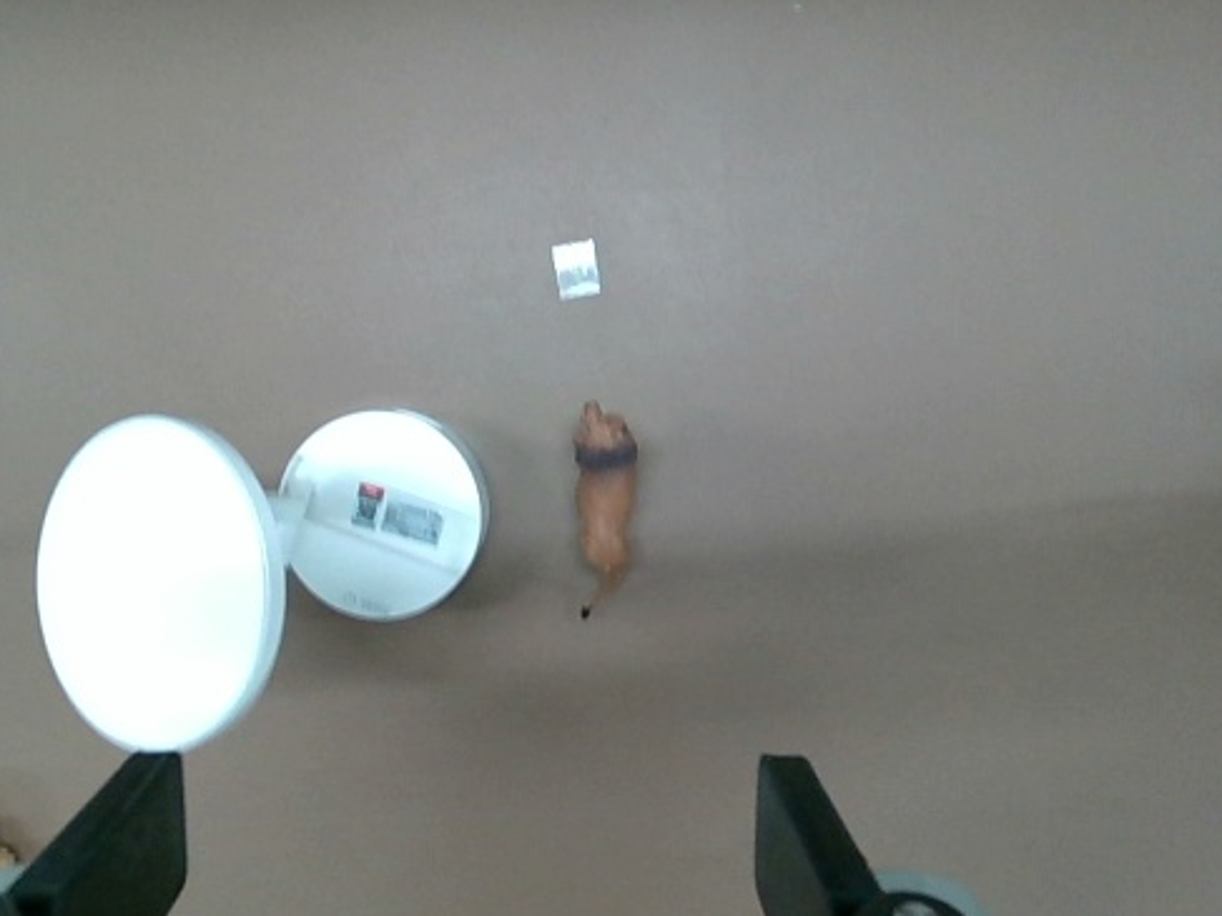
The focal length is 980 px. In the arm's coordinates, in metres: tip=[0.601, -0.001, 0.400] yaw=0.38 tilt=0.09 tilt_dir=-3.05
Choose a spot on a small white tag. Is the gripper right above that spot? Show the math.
Small white tag: at (578, 269)
Spot straight below the gripper: (576, 471)
Gap right in the picture ≈ 0.003 m
Gap up in the picture ≈ 0.117 m
Picture right, in the arm's axes = (cos(yaw), sin(yaw)) = (cos(0.38), sin(0.38)) = (0.929, 0.371)
Picture up, in the arm's axes = (-sin(yaw), cos(yaw)) = (-0.371, 0.929)
Move = gap right × picture right + gap up × picture up = 0.003 × (0.929, 0.371) + 0.117 × (-0.371, 0.929) = (-0.041, 0.110) m
New position = tip + move = (0.601, -0.001) + (-0.041, 0.110) = (0.560, 0.109) m
Length of the move = √((-0.041)² + 0.110²) = 0.117 m
Lined up (within 0.02 m)? 0.117 ≥ 0.02, so no
